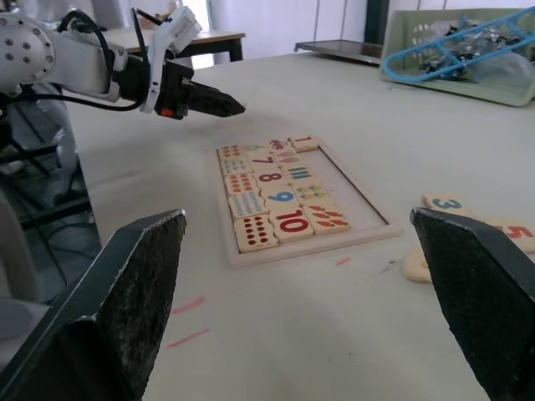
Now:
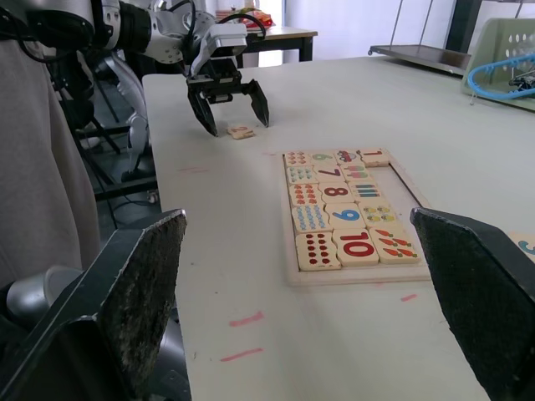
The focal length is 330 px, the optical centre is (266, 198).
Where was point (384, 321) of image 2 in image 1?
[322, 285]
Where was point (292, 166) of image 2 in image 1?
[226, 159]
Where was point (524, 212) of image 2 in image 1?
[437, 175]
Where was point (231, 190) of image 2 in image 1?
[167, 188]
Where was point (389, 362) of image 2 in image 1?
[329, 319]
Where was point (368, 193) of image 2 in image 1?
[300, 175]
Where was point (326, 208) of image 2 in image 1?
[261, 193]
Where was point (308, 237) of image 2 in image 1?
[245, 221]
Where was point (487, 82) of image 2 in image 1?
[401, 68]
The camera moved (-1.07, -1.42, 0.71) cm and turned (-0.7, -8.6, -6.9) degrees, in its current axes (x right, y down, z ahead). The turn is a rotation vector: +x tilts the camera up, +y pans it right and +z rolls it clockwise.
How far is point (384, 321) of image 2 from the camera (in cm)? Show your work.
In image 1: (322, 285)
Lens distortion: small
Corrected for the turn = (322, 285) rotated by (0.7, 8.6, 6.9) degrees = (363, 293)
Disparity in y = 293 − 321 = -28 px
Pixels from centre = 293 − 198 = 95 px
Depth = (focal length × move down − pixels from centre × move ahead) / disparity = (330 × (-1.42) − 95 × 0.71) / (-28) = (-468.6 − 67.45) / (-28) = -536.05 / (-28) = 19.1 cm
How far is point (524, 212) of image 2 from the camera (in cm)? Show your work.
In image 1: (437, 175)
Lens distortion: small
Corrected for the turn = (437, 175) rotated by (0.7, 8.6, 6.9) degrees = (508, 194)
Disparity in y = 194 − 212 = -18 px
Pixels from centre = 194 − 198 = -4 px
Depth = (focal length × move down − pixels from centre × move ahead) / disparity = (330 × (-1.42) − (-4) × 0.71) / (-18) = (-468.6 − (-2.84)) / (-18) = -465.76 / (-18) = 25.9 cm
